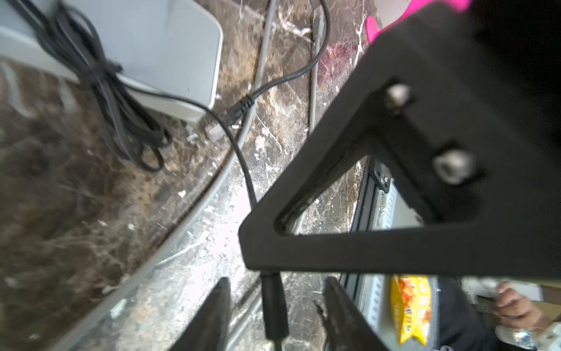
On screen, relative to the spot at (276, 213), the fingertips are lower.
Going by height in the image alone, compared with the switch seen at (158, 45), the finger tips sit lower.
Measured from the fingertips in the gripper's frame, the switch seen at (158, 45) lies 6.9 cm left, 10.0 cm up and 7.6 cm forward.
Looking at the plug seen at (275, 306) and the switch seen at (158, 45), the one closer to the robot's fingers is the plug.
